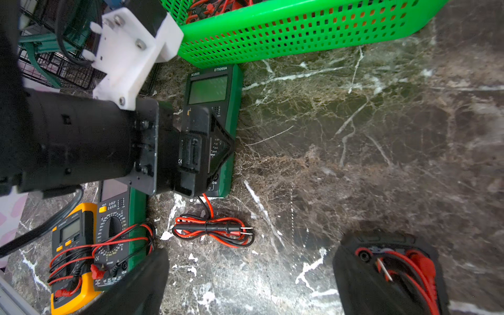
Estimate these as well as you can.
Question: Which way is the black meter seen at x=391, y=240 from the fingertips, left or right, and how far in centimetres?
Answer: 11.4 right

Question: Relative to the TCP, is the basket seen at x=300, y=35 off to the right?
Answer: Yep.

Question: What forward advance puts the fingertips level with the basket seen at x=300, y=35 in centimetres?
Answer: 16.4

Question: camera to the black meter seen at x=391, y=240 distance pls
Report lengths in centimetres.
Answer: 14.3

